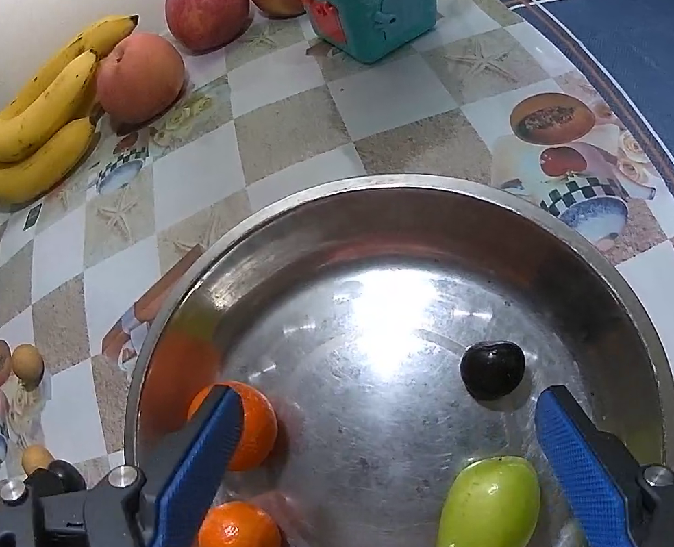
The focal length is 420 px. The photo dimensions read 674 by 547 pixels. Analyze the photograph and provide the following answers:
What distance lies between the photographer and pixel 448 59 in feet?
0.80

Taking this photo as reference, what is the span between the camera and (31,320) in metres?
0.26

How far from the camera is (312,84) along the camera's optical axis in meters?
0.26

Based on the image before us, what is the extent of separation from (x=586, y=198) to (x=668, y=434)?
0.12 m

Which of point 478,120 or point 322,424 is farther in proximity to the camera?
point 478,120

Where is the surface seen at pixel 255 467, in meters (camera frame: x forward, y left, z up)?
(0.182, 0.040, -0.091)

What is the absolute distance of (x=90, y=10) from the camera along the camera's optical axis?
0.30 m

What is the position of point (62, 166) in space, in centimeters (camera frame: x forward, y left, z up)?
(29.4, 23.6, 8.9)

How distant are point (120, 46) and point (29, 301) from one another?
20.6 centimetres

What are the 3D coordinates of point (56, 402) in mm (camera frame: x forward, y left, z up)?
(228, 192, -84)

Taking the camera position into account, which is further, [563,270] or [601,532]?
[563,270]

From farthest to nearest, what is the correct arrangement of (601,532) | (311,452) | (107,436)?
(107,436) → (311,452) → (601,532)

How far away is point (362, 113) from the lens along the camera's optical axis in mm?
241

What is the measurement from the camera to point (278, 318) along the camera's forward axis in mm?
204

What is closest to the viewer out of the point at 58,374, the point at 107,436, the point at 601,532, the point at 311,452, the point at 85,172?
the point at 601,532

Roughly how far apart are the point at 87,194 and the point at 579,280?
33.1 cm

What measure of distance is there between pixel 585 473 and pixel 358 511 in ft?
0.40

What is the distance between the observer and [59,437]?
219mm

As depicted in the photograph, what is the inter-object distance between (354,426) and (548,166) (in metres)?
0.16

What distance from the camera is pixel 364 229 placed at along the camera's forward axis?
19.2 cm

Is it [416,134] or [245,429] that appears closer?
[245,429]

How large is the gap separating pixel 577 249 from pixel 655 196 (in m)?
0.08

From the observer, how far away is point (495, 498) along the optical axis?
0.12 metres
